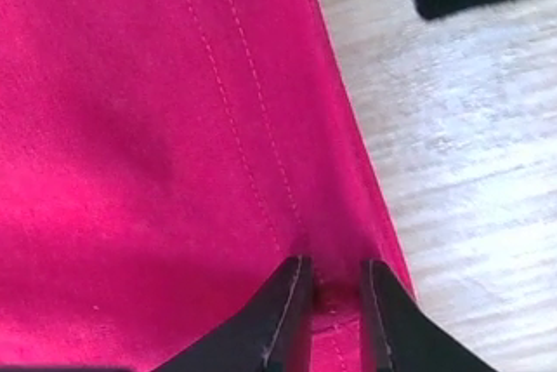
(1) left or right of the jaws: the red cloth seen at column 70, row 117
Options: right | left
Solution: left
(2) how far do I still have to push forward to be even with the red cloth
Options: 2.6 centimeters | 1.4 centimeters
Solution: 1.4 centimeters
